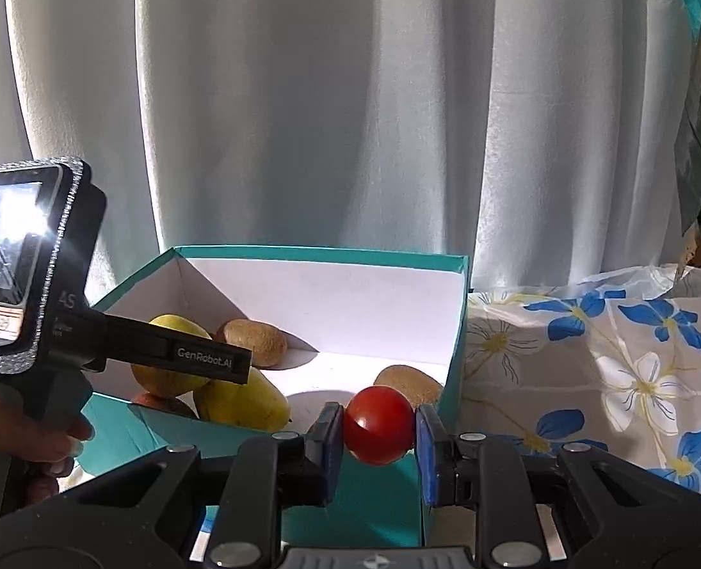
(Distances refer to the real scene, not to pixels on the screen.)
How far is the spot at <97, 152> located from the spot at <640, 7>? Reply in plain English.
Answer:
Close to 57.3 cm.
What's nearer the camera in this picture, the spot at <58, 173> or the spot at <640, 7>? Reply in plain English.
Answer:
The spot at <58, 173> is nearer the lens.
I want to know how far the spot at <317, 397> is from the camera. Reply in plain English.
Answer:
It's roughly 40.0 cm from the lens.
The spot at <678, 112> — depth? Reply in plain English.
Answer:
It's roughly 39.5 cm from the lens.
